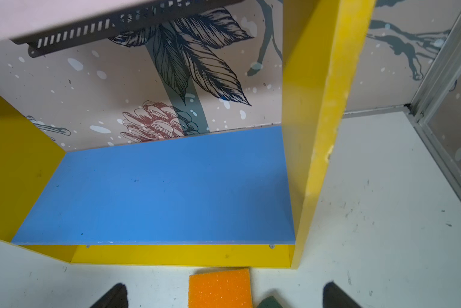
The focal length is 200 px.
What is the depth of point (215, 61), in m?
0.501
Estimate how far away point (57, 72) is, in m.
0.539
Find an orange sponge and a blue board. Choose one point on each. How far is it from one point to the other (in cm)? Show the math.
Orange sponge: at (219, 291), depth ≈ 36.1 cm
Blue board: at (200, 188), depth ≈ 33.7 cm
Offset in the image plane ≈ 17.4 cm
Depth offset = 36.1 - 33.7 = 2.4 cm
Distance = √(offset in the image plane² + depth offset²) = √(17.4² + 2.4²) = 17.6 cm
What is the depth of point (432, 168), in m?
0.418
